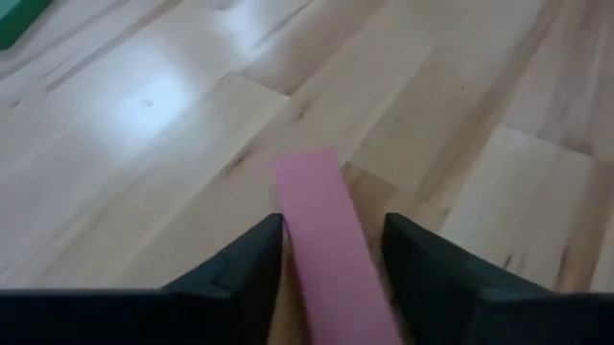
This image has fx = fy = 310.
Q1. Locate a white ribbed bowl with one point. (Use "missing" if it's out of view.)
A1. missing

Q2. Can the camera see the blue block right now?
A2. No

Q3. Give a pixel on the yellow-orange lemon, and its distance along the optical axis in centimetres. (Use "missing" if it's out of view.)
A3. missing

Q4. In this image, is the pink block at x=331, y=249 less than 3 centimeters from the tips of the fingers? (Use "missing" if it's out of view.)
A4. Yes

